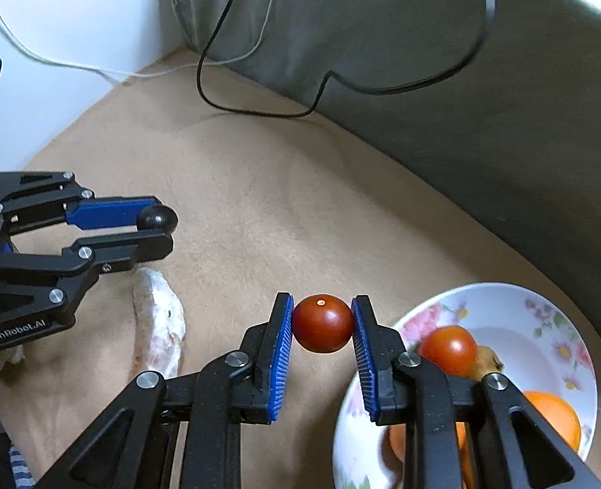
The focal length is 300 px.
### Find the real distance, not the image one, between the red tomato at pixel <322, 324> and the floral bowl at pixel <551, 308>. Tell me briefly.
Just about 6.1in.

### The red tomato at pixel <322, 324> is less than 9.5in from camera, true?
Yes.

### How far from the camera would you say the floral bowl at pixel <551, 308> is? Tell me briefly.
Roughly 5.3in.

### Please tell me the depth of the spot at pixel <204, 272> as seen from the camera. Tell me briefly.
Close to 7.6in.

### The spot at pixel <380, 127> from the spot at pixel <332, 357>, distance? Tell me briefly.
roughly 7.0in

